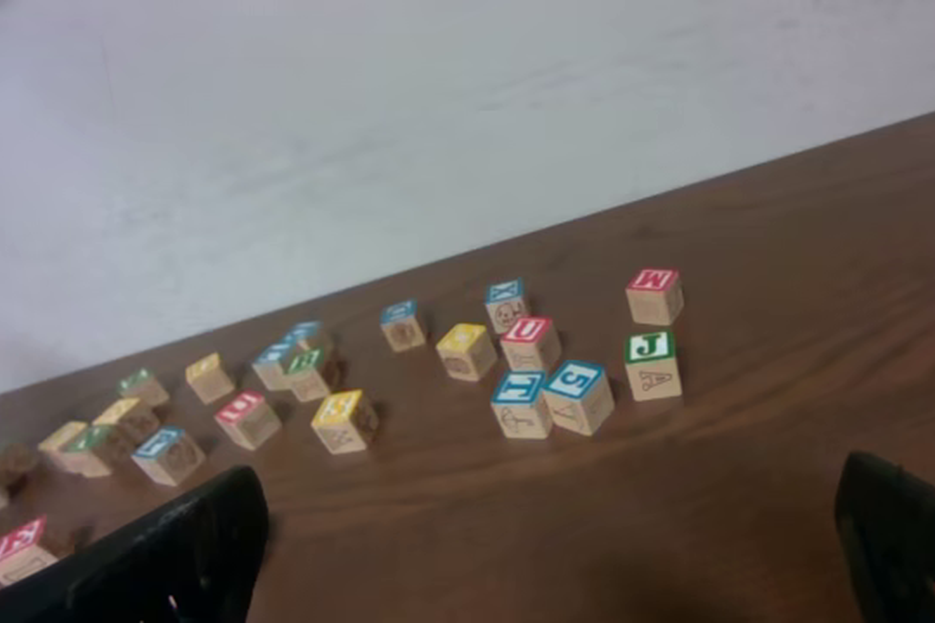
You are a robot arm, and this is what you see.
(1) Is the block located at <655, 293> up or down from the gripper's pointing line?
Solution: down
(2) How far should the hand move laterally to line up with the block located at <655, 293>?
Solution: right 8 cm
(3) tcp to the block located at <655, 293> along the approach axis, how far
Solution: 30 cm
